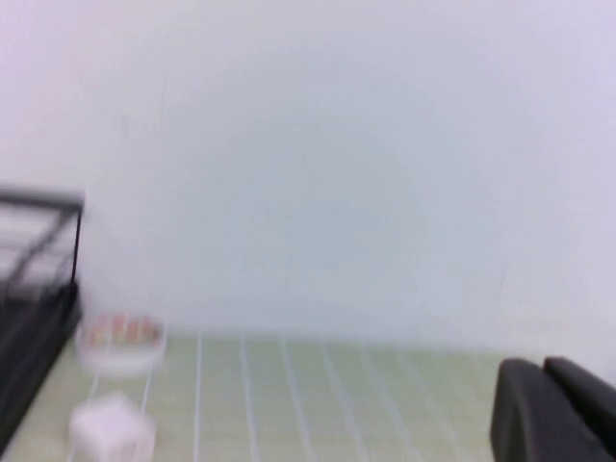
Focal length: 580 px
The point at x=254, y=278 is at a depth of 72.7 cm.
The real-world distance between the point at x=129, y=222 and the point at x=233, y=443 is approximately 29.2 cm.
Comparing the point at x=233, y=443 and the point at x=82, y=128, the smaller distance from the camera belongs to the point at x=233, y=443.
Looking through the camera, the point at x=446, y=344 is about 78.9 cm away.
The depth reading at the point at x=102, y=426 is 47.1 cm.
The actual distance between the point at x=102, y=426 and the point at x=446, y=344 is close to 47.4 cm.
